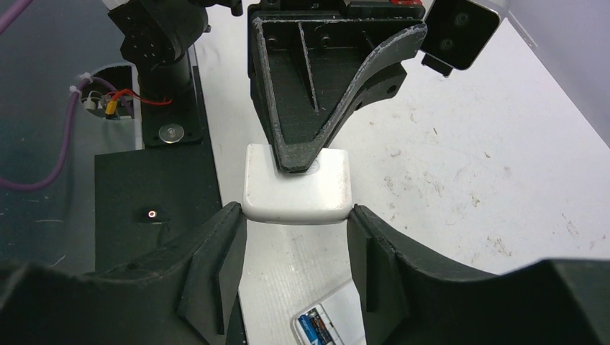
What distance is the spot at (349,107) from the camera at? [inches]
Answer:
6.7
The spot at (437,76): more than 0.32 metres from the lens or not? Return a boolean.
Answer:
True
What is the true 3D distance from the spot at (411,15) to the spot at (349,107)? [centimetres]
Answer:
6.8
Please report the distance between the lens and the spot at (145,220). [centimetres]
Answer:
34.2
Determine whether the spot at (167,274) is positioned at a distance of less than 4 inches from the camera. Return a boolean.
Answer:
True
